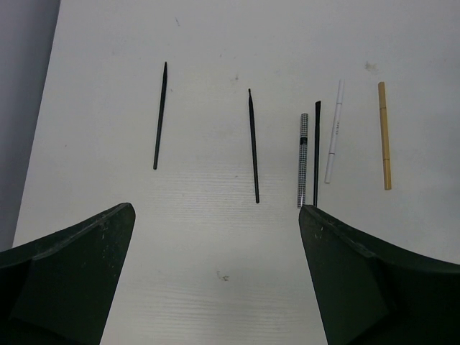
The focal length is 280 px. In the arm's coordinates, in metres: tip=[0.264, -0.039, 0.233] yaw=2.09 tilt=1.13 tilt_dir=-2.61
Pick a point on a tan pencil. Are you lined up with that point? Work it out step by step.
Tan pencil: at (382, 98)
Spot straight below the gripper: (225, 231)
Error right in the image: about 0.216 m
Error up in the image: about 0.181 m
Image right, in the arm's axes = (cos(yaw), sin(yaw)) = (cos(2.09), sin(2.09)) = (-0.496, 0.868)
Image up, in the arm's axes = (-sin(yaw), cos(yaw)) = (-0.868, -0.496)
Move = error right * image right + error up * image up = 0.216 * (-0.496, 0.868) + 0.181 * (-0.868, -0.496) = (-0.264, 0.098) m
New position = tip + move = (0.264, -0.039) + (-0.264, 0.098) = (0.000, 0.059) m
Length of the move = sqrt((-0.264)^2 + 0.098^2) = 0.282 m
Lined up (within 0.02 m)? 0.282 >= 0.02, so no
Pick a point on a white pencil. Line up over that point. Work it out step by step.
White pencil: at (334, 134)
Spot straight below the gripper: (225, 231)
Error right in the image: about 0.146 m
Error up in the image: about 0.128 m
Image right, in the arm's axes = (cos(yaw), sin(yaw)) = (cos(2.09), sin(2.09)) = (-0.496, 0.868)
Image up, in the arm's axes = (-sin(yaw), cos(yaw)) = (-0.868, -0.496)
Move = error right * image right + error up * image up = 0.146 * (-0.496, 0.868) + 0.128 * (-0.868, -0.496) = (-0.184, 0.063) m
New position = tip + move = (0.264, -0.039) + (-0.184, 0.063) = (0.080, 0.024) m
Length of the move = sqrt((-0.184)^2 + 0.063^2) = 0.194 m
Already lined up (within 0.02 m)? 0.194 >= 0.02, so no
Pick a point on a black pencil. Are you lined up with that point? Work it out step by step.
Black pencil: at (165, 71)
Spot straight below the gripper: (225, 231)
Error right in the image: about -0.089 m
Error up in the image: about 0.229 m
Image right, in the arm's axes = (cos(yaw), sin(yaw)) = (cos(2.09), sin(2.09)) = (-0.496, 0.868)
Image up, in the arm's axes = (-sin(yaw), cos(yaw)) = (-0.868, -0.496)
Move = error right * image right + error up * image up = -0.089 * (-0.496, 0.868) + 0.229 * (-0.868, -0.496) = (-0.155, -0.191) m
New position = tip + move = (0.264, -0.039) + (-0.155, -0.191) = (0.109, -0.230) m
Length of the move = sqrt((-0.155)^2 + (-0.191)^2) = 0.246 m
Lined up (within 0.02 m)? 0.246 >= 0.02, so no
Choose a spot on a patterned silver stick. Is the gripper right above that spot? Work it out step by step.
Patterned silver stick: at (304, 118)
Spot straight below the gripper: (225, 231)
Error right in the image: about 0.106 m
Error up in the image: about 0.151 m
Image right, in the arm's axes = (cos(yaw), sin(yaw)) = (cos(2.09), sin(2.09)) = (-0.496, 0.868)
Image up, in the arm's axes = (-sin(yaw), cos(yaw)) = (-0.868, -0.496)
Move = error right * image right + error up * image up = 0.106 * (-0.496, 0.868) + 0.151 * (-0.868, -0.496) = (-0.184, 0.017) m
New position = tip + move = (0.264, -0.039) + (-0.184, 0.017) = (0.080, -0.022) m
Length of the move = sqrt((-0.184)^2 + 0.017^2) = 0.185 m
Lined up (within 0.02 m)? 0.185 >= 0.02, so no
